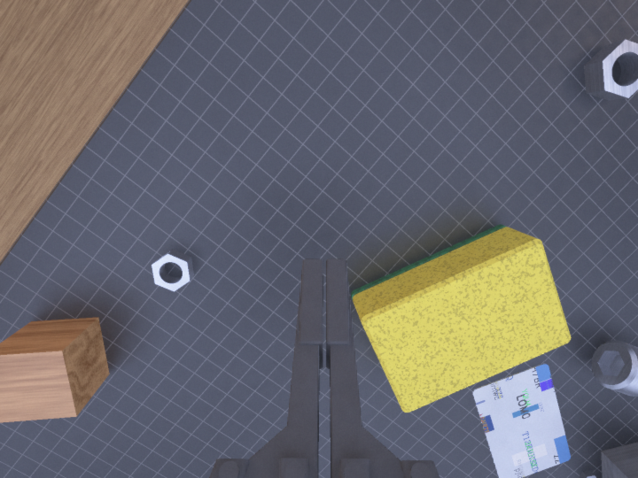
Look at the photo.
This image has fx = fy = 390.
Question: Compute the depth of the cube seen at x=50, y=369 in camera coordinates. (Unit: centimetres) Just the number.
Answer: 19.5

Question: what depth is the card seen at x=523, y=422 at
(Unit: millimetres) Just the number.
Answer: 271

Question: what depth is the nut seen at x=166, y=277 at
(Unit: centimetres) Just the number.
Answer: 22.2

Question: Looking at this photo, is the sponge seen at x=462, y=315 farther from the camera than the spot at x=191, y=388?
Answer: nope

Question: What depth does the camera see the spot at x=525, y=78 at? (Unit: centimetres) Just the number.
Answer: 21.5

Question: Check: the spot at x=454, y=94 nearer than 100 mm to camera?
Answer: nope

